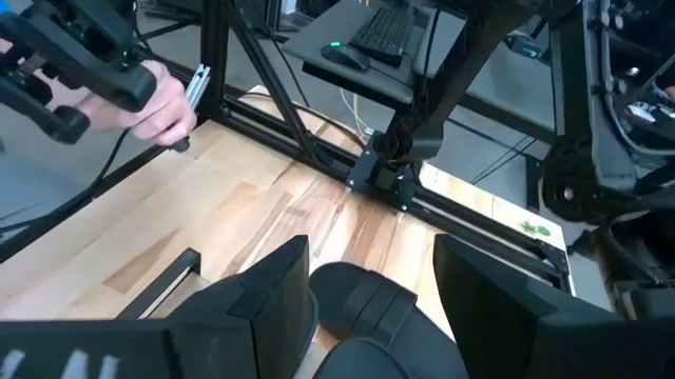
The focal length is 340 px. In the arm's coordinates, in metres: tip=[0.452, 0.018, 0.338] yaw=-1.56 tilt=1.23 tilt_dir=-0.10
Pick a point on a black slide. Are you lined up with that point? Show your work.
Black slide: at (369, 310)
Going straight down, the gripper lands: below the picture
Offset right in the picture ≈ 0.109 m
Offset up in the picture ≈ 0.145 m
Picture right, in the arm's axes = (cos(yaw), sin(yaw)) = (cos(-1.56), sin(-1.56)) = (0.011, -1.000)
Picture up, in the arm's axes = (-sin(yaw), cos(yaw)) = (1.000, 0.011)
Move = offset right × picture right + offset up × picture up = 0.109 × (0.011, -1.000) + 0.145 × (1.000, 0.011) = (0.146, -0.107) m
Goal = tip + move = (0.452, 0.018) + (0.146, -0.107) = (0.598, -0.089) m
Distance to move = √(0.146² + (-0.107)²) = 0.181 m
Lined up (within 0.02 m)? 0.181 ≥ 0.02, so no
